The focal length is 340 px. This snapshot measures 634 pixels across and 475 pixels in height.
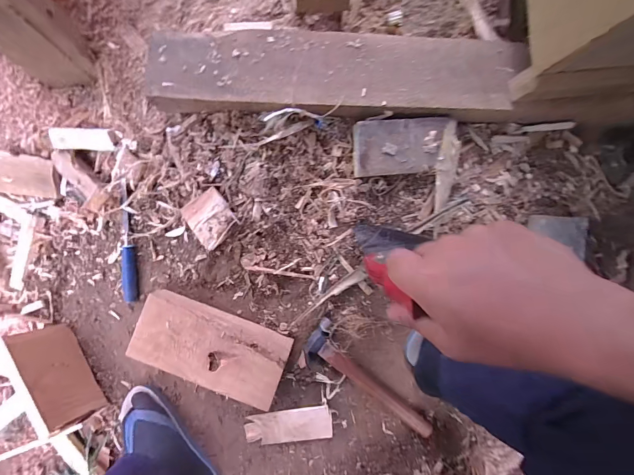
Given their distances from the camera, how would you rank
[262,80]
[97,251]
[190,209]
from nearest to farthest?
[262,80] → [190,209] → [97,251]

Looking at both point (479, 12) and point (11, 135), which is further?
point (11, 135)

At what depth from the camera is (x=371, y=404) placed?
2.080 ft

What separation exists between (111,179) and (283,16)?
0.434m

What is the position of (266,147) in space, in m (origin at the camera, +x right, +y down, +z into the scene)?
(-0.090, -0.160, 0.600)

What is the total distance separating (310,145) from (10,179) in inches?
24.88

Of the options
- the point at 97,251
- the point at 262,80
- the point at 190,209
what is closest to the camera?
the point at 262,80

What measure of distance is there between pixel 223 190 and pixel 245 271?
5.97 inches

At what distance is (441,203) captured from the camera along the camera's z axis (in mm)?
605

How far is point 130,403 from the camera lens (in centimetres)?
64.0

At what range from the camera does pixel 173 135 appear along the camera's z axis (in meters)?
0.598

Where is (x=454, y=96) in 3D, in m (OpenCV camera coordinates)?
(0.232, -0.238, 0.570)

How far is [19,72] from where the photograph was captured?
0.614 meters

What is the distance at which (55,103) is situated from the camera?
651 millimetres

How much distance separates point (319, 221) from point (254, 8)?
38.7cm

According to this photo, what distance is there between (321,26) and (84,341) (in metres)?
0.773

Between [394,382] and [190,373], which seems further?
[394,382]

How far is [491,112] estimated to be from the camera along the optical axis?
570 millimetres

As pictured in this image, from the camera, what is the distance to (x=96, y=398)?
0.642 m

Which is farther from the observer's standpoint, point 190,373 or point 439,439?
point 439,439

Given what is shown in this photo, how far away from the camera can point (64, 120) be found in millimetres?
660

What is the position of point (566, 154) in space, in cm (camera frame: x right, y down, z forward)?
(48.3, -16.1, 65.5)

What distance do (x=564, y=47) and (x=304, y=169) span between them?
408 mm
